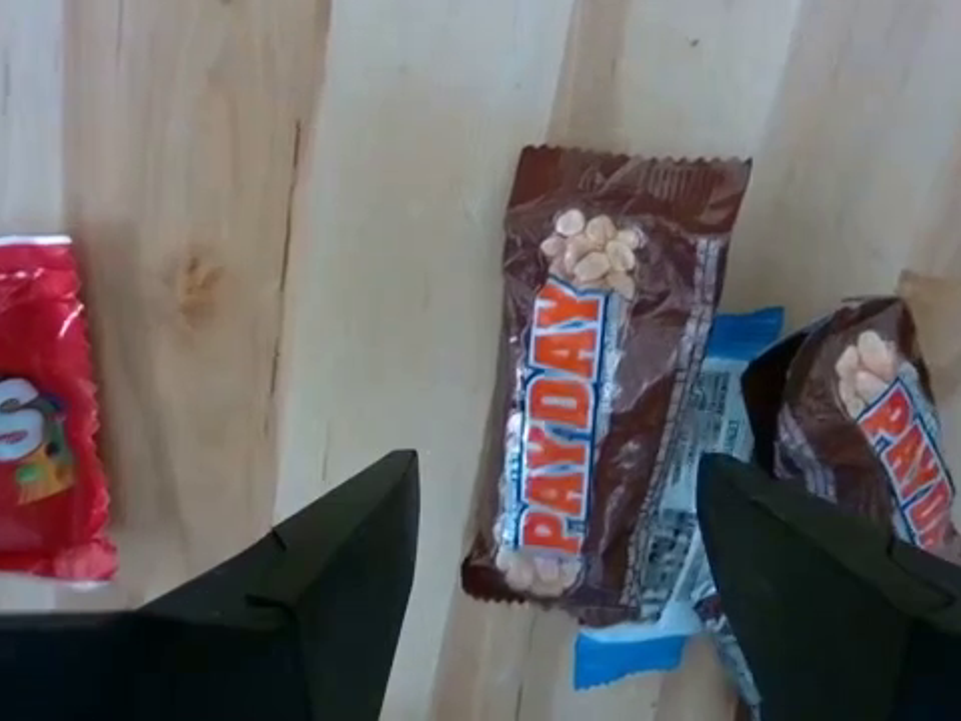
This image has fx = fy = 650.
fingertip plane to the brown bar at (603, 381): 0.021 m
